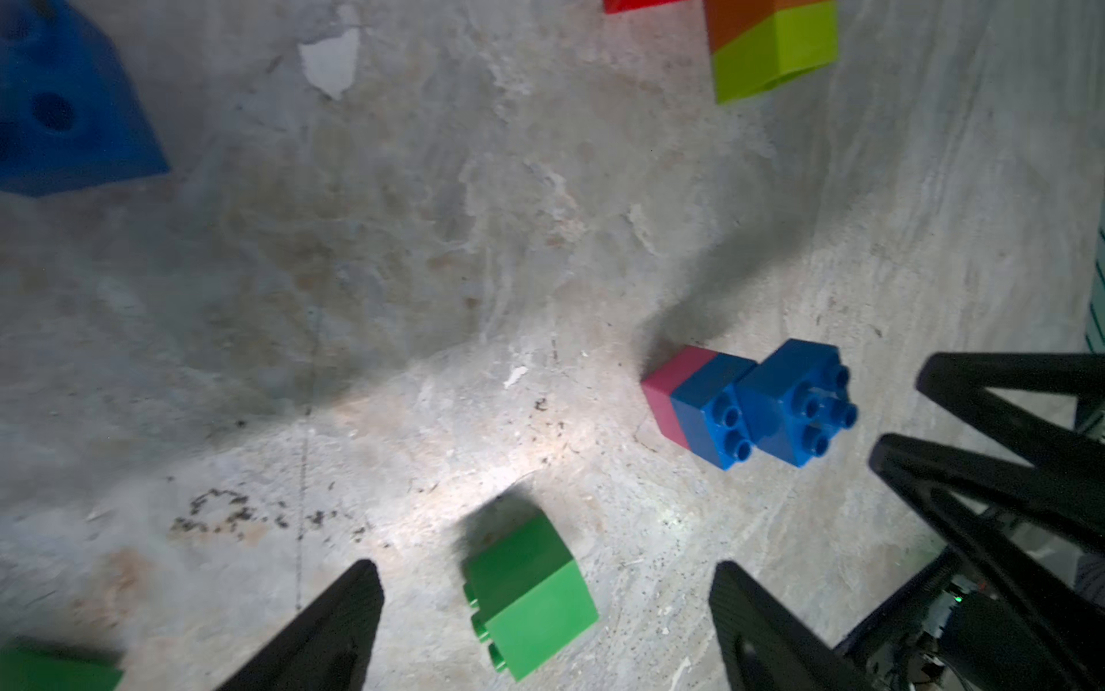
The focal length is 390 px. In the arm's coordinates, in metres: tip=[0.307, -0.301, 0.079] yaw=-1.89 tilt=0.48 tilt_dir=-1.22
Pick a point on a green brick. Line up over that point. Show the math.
Green brick: pixel (527, 593)
Going straight down, the gripper lands at: (482, 454)
Offset right in the picture ≈ 0.009 m
Offset up in the picture ≈ -0.039 m
Picture right, in the arm's axes = (cos(yaw), sin(yaw)) = (cos(-1.89), sin(-1.89)) = (-0.314, -0.949)
Picture up, in the arm's axes = (-sin(yaw), cos(yaw)) = (0.949, -0.314)
Move = offset right * picture right + offset up * picture up = 0.009 * (-0.314, -0.949) + (-0.039) * (0.949, -0.314) = (-0.040, 0.004) m
Target = tip + move = (0.307, -0.301) + (-0.040, 0.004) = (0.267, -0.297) m
Length of the move = sqrt((-0.040)^2 + 0.004^2) = 0.040 m
Lined up before the move (within 0.02 m)? 0.040 >= 0.02, so no
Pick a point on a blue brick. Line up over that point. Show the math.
Blue brick: pixel (704, 399)
Going straight down, the gripper lands at: (482, 454)
Offset right in the picture ≈ 0.081 m
Offset up in the picture ≈ 0.023 m
Picture right, in the arm's axes = (cos(yaw), sin(yaw)) = (cos(-1.89), sin(-1.89)) = (-0.314, -0.949)
Picture up, in the arm's axes = (-sin(yaw), cos(yaw)) = (0.949, -0.314)
Move = offset right * picture right + offset up * picture up = 0.081 * (-0.314, -0.949) + 0.023 * (0.949, -0.314) = (-0.004, -0.084) m
Target = tip + move = (0.307, -0.301) + (-0.004, -0.084) = (0.303, -0.385) m
Length of the move = sqrt((-0.004)^2 + (-0.084)^2) = 0.084 m
Lined up before the move (within 0.02 m)? 0.084 >= 0.02, so no
